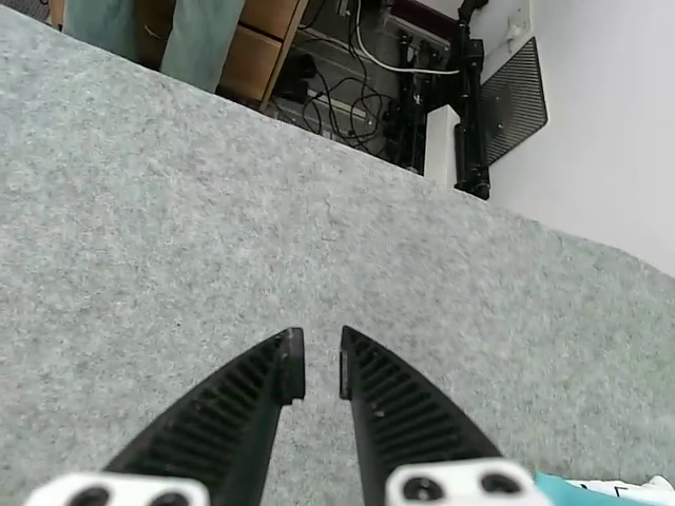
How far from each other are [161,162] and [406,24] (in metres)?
1.476

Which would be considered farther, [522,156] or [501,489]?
[522,156]

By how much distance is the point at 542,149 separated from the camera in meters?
1.074

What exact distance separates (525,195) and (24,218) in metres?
1.017

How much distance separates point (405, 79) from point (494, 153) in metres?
0.430

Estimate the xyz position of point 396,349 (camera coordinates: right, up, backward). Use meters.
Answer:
(0.048, -0.070, -0.332)

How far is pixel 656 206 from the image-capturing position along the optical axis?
776 mm

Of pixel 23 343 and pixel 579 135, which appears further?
pixel 579 135

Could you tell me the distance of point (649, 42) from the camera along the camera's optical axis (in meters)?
0.888

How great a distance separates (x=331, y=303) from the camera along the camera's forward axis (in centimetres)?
32.7

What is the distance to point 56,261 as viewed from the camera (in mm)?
271

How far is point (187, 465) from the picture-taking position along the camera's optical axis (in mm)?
81

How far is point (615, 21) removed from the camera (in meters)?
0.984

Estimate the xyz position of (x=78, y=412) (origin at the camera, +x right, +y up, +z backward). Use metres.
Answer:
(-0.128, -0.085, -0.249)

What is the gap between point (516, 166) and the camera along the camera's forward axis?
1138 mm

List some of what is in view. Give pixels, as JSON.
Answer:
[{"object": "teal shirt", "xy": [591, 495]}]

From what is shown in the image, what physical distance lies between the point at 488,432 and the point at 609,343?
15.6 centimetres

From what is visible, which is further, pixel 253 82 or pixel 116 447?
pixel 253 82
